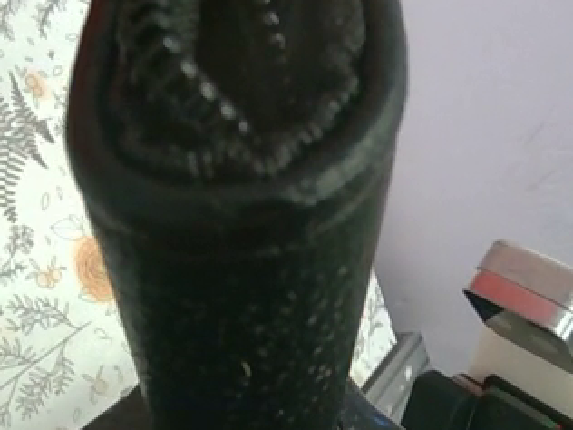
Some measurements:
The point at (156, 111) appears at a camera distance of 51 millimetres.
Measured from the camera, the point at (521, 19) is 685 millimetres away.
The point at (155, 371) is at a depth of 62 millimetres.
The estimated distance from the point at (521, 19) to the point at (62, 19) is 425 millimetres.
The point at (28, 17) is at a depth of 455 millimetres.
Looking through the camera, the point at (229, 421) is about 65 millimetres away.
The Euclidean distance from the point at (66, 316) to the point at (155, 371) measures 389 millimetres.
